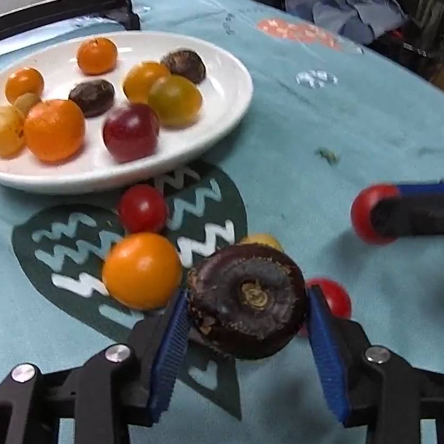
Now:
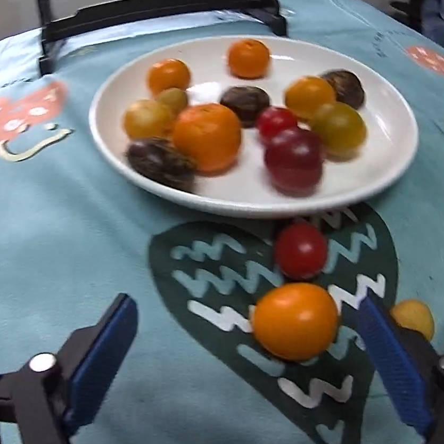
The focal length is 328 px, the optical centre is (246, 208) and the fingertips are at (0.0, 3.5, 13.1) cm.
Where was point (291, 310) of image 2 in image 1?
[131, 258]
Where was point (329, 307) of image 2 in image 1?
[167, 249]
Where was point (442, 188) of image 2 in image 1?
[290, 136]
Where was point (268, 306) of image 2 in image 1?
[111, 261]
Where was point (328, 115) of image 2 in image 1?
[162, 88]
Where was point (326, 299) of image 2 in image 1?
[163, 243]
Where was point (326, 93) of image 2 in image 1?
[160, 70]
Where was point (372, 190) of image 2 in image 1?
[204, 144]
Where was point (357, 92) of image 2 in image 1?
[197, 67]
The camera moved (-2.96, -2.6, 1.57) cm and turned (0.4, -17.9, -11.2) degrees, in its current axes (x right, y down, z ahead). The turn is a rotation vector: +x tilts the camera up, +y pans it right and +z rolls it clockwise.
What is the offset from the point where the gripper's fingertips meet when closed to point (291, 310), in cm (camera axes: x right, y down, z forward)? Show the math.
Match in image 1: (131, 258)
Lens distortion: small
With the camera's turn undone = (131, 258) rotated by (-0.4, 17.9, 11.2) degrees = (230, 245)
Disparity in y = 245 - 310 = -65 px
Pixels from centre = 245 - 208 = 37 px
Depth = (focal length · move down - pixels from centre · move ahead) / disparity = (328 · (-2.6) - 37 · 1.57) / (-65) = (-852.8 - 58.09) / (-65) = -910.89 / (-65) = 14.0 cm
Right of the camera ≈ 2.0 cm
Down from the camera ≈ 4.5 cm
From the fingertips = (right, down, depth) - fingertips = (2.0, 4.5, 14.0) - (0.0, 3.5, 13.1) = (2.0, 1.0, 0.9) cm
Is that point where the fingertips would close? maybe
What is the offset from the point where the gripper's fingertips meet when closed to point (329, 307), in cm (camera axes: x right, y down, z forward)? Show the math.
Match in image 1: (167, 249)
Lens distortion: too large to triangulate
Depth by eye ≈ 13.6 cm
Right of the camera ≈ 3.6 cm
Down from the camera ≈ 4.4 cm
From the fingertips = (right, down, depth) - fingertips = (3.6, 4.4, 13.6) - (0.0, 3.5, 13.1) = (3.6, 0.9, 0.5) cm
Is that point where the fingertips would close? maybe
